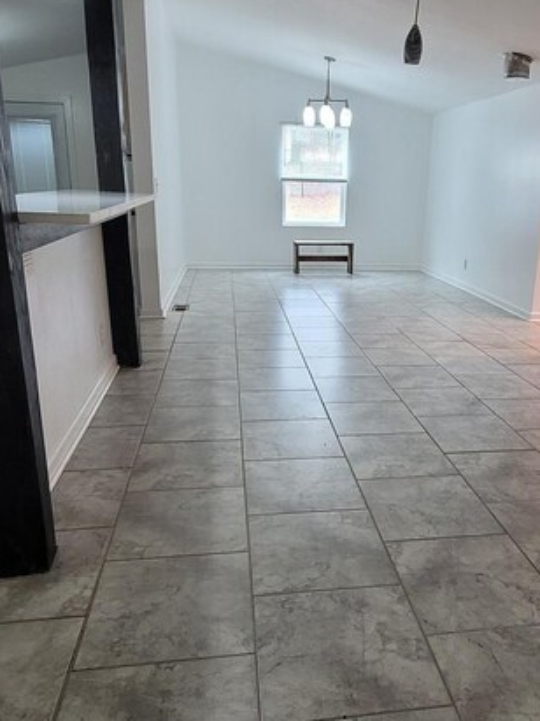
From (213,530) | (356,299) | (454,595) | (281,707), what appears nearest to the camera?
(281,707)

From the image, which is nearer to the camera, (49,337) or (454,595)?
(454,595)

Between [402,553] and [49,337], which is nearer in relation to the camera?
[402,553]

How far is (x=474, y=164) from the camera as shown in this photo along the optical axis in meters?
6.69

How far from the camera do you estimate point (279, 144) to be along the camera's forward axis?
807cm

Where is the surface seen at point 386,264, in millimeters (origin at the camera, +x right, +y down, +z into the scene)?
(1760, -1396, 8627)

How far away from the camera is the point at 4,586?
2.01 m

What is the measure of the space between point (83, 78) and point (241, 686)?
289 inches

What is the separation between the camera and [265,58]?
7507mm

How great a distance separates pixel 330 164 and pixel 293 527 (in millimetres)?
6842

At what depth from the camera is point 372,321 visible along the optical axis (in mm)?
5511

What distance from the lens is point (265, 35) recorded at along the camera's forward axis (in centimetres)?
632

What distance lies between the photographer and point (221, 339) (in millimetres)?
4904

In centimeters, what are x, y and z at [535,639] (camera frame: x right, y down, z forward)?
(78, 81, 166)

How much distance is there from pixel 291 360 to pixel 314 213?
177 inches

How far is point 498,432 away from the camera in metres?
3.10

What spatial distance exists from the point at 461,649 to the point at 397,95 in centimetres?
730

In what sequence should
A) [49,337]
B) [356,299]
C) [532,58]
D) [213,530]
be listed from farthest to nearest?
[356,299], [532,58], [49,337], [213,530]

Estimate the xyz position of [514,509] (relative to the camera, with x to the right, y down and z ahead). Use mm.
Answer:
(1007, 608, 2336)

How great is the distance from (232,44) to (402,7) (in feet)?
11.6

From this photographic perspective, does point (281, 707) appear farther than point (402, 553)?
No

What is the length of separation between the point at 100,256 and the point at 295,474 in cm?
196

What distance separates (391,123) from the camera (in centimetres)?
810
